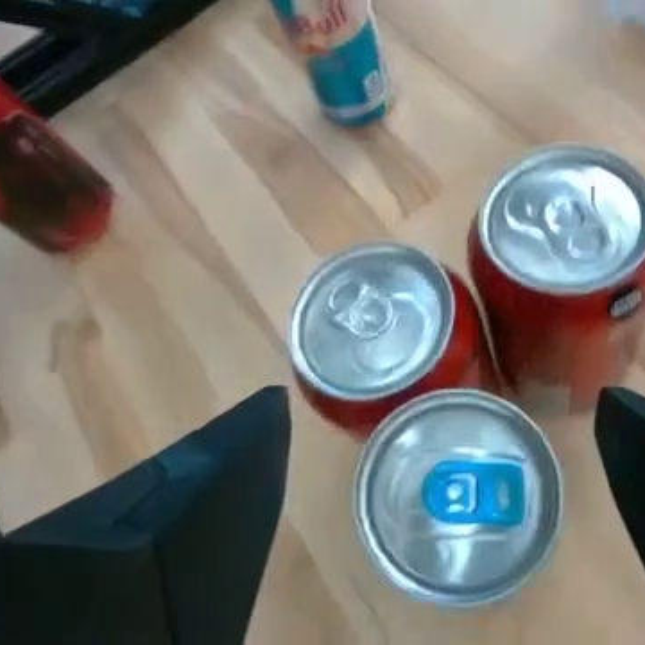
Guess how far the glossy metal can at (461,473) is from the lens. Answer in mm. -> Estimated at 145 millimetres.
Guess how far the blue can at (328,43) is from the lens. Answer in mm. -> Estimated at 318 millimetres.
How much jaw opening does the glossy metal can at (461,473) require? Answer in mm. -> 51 millimetres, roughly.
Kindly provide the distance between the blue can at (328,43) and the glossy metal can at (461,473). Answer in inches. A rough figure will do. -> Somewhere around 10 inches.
